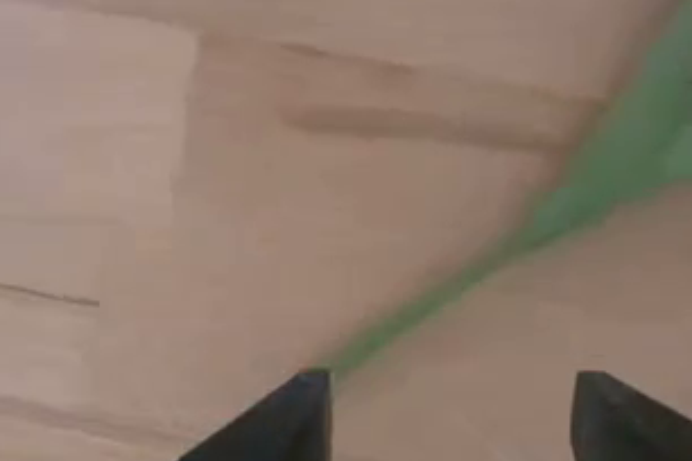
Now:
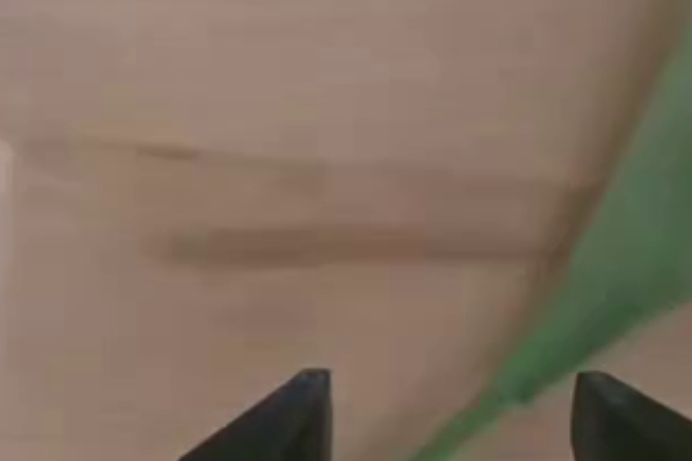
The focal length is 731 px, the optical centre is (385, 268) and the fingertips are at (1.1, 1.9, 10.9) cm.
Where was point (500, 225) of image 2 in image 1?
[531, 124]
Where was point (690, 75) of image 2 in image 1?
[689, 24]
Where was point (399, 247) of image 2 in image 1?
[454, 133]
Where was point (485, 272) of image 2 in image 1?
[513, 157]
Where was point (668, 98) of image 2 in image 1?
[669, 41]
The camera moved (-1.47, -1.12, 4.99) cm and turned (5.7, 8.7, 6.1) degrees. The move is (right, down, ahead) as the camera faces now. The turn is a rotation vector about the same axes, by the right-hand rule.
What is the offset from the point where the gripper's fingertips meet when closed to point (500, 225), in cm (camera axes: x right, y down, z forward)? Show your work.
In image 1: (531, 124)
Lens distortion: small
Corrected for the turn = (531, 124) rotated by (-5.7, -8.7, -6.1) degrees = (405, 192)
Shift in x = 405 - 500 = -95 px
Pixels from centre = 405 - 385 = 20 px
Depth = (focal length · move right - pixels from centre · move ahead) / shift = (731 · (-1.47) - 20 · 4.99) / (-95) = (-1074.57 - 99.8) / (-95) = -1174.37 / (-95) = 12.4 cm
Right of the camera = (x - centre x) · depth / focal length = (500 - 385) · 12.4 / 731 = 2.0 cm
Down from the camera = (y - centre y) · depth / focal length = (225 - 268) · 12.4 / 731 = -0.7 cm
Offset = (right, down, depth) - fingertips = (2.0, -0.7, 12.4) - (1.1, 1.9, 10.9) = (0.9, -2.6, 1.5) cm
Between the fingers? no
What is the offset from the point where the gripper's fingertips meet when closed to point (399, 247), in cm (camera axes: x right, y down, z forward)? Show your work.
In image 1: (454, 133)
Lens distortion: small
Corrected for the turn = (454, 133) rotated by (-5.7, -8.7, -6.1) degrees = (332, 207)
Shift in x = 332 - 399 = -67 px
Pixels from centre = 332 - 385 = -53 px
Depth = (focal length · move right - pixels from centre · move ahead) / shift = (731 · (-1.47) - (-53) · 4.99) / (-67) = (-1074.57 - (-264.47)) / (-67) = -810.1 / (-67) = 12.1 cm
Right of the camera = (x - centre x) · depth / focal length = (399 - 385) · 12.1 / 731 = 0.2 cm
Down from the camera = (y - centre y) · depth / focal length = (247 - 268) · 12.1 / 731 = -0.3 cm
Offset = (right, down, depth) - fingertips = (0.2, -0.3, 12.1) - (1.1, 1.9, 10.9) = (-0.9, -2.2, 1.2) cm
Between the fingers? no
